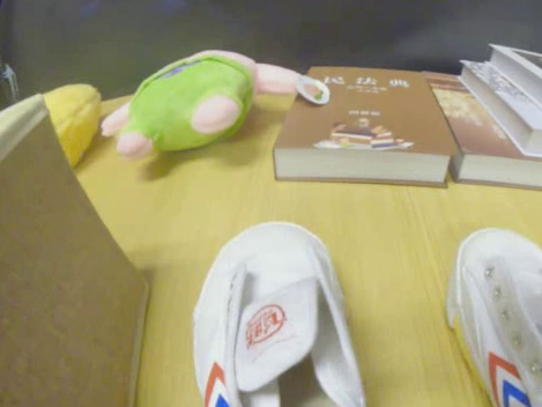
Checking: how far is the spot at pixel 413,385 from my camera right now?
19.5 cm
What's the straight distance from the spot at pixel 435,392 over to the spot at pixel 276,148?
27.1 cm
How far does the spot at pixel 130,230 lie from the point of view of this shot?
35.4 cm
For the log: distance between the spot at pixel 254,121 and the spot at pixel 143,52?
45.1 cm
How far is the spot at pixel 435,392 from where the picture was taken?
18.8 cm
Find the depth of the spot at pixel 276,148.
35.7 cm
